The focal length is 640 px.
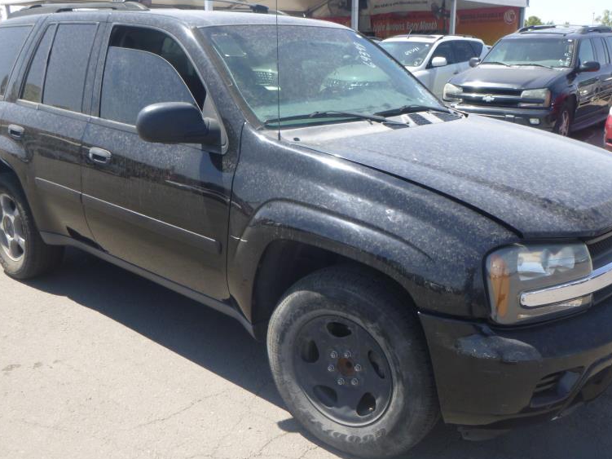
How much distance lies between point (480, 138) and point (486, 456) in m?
1.51

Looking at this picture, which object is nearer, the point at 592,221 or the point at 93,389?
the point at 592,221

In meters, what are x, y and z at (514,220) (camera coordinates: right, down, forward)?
(0.76, -0.03, 2.31)

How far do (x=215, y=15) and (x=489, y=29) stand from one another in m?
22.9

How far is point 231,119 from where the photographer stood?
2972 mm

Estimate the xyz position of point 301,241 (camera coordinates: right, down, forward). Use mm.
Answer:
(-17, 51, 2639)

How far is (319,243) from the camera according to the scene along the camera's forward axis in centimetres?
258

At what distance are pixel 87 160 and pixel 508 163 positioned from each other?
228cm

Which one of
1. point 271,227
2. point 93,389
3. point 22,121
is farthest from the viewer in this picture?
point 22,121

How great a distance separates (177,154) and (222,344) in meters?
1.26

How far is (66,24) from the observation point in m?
4.04

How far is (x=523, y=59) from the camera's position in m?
10.8

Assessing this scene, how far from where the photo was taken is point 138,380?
3.41 m

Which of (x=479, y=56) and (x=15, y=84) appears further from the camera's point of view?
(x=479, y=56)

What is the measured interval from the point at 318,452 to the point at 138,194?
1.59 meters

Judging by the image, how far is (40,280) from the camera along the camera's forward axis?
4.79 metres

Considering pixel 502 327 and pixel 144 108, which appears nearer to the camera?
pixel 502 327

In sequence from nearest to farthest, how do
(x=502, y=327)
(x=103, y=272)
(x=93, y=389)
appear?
(x=502, y=327), (x=93, y=389), (x=103, y=272)

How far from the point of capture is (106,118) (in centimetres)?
359

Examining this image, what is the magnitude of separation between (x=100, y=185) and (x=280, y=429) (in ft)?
5.50

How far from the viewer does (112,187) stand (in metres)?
3.50

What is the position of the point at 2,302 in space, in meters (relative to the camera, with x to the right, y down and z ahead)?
(-2.09, 0.50, 4.41)

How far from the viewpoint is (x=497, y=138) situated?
3.23 m
